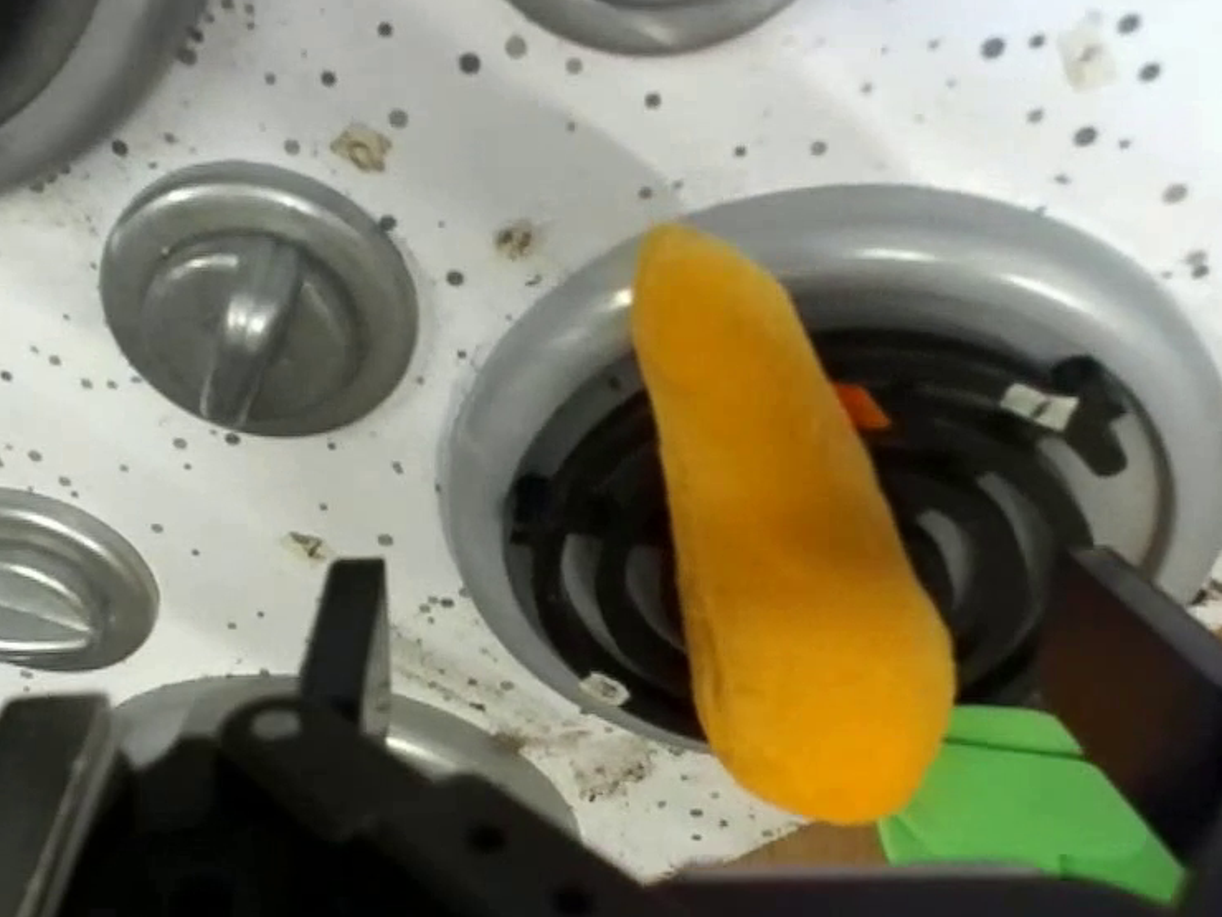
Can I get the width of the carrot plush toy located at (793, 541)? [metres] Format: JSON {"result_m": 0.029}
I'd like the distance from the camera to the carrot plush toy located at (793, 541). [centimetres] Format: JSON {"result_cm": 15.7}
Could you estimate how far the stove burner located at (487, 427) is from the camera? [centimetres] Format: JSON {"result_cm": 20.8}
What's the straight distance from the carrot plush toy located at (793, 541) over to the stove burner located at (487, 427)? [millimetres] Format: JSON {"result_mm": 67}
